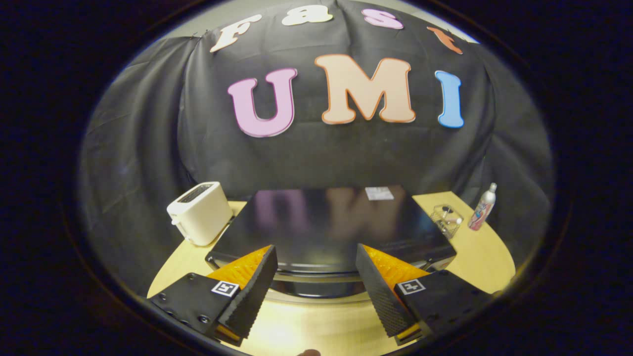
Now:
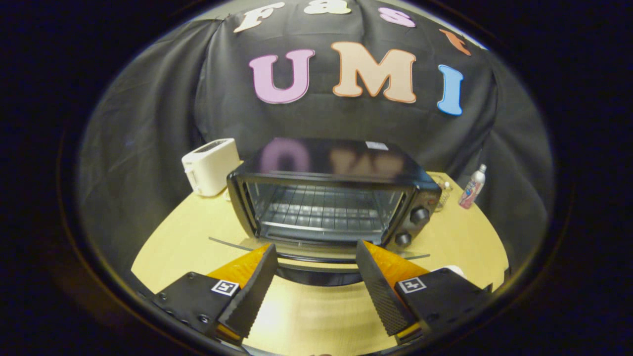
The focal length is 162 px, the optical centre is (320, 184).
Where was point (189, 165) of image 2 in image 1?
[175, 216]
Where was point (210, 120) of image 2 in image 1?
[195, 158]
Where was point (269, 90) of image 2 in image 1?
[252, 122]
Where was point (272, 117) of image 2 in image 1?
[259, 153]
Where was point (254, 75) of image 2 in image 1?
[234, 104]
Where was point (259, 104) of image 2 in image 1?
[243, 137]
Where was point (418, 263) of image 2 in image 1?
hidden
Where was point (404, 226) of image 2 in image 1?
hidden
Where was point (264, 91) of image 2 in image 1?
[247, 123]
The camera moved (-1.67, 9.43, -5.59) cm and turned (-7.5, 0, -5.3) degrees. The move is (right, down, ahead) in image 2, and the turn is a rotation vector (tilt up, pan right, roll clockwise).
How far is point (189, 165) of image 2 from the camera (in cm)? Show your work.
Match in image 1: (175, 216)
Lens distortion: too large to triangulate
Estimated depth ≈ 37.9 cm
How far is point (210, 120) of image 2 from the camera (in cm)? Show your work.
Match in image 1: (195, 158)
Lens distortion: too large to triangulate
Estimated depth ≈ 66.1 cm
